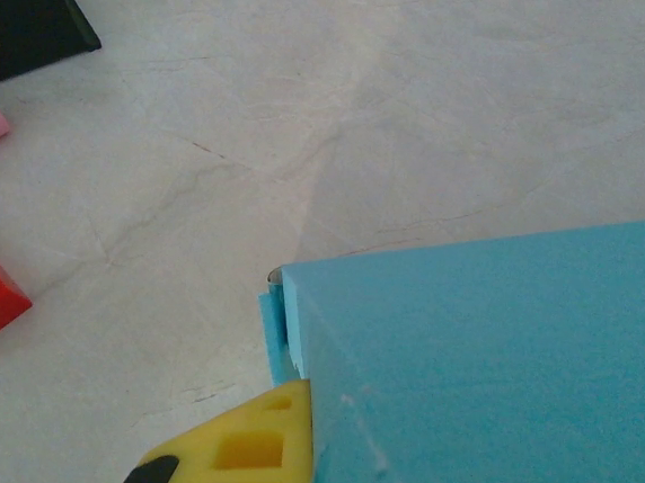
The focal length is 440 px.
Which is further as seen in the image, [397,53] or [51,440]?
[397,53]

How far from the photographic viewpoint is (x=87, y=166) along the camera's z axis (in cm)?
20.1

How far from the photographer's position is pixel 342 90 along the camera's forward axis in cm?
23.6

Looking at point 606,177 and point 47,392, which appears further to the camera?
point 606,177

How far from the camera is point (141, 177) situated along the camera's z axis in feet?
0.662

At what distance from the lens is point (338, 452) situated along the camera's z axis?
0.210 feet

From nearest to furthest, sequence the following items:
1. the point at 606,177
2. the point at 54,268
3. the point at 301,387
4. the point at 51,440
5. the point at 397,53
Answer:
the point at 301,387 → the point at 51,440 → the point at 54,268 → the point at 606,177 → the point at 397,53

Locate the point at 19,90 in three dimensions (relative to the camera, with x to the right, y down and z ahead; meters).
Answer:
(-0.150, -0.075, 0.214)

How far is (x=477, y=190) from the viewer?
0.219 meters

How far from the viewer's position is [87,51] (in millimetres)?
227

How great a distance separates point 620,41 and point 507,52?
0.079m

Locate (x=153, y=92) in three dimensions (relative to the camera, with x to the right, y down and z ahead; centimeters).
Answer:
(-8.6, -7.6, 22.2)

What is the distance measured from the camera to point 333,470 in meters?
0.060

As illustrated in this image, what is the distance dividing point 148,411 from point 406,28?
0.243 m

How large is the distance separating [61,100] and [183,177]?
3.01 inches

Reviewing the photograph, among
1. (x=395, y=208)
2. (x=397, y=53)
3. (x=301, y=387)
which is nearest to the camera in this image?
(x=301, y=387)

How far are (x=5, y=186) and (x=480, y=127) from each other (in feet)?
0.763

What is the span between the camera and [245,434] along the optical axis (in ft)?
0.229

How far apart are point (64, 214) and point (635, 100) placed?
30.9 centimetres

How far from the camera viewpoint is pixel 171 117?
217 mm

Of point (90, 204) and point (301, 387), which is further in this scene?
point (90, 204)

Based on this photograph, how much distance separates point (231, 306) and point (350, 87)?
5.27 inches

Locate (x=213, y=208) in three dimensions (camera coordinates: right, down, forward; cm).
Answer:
(-4.9, -1.5, 19.9)
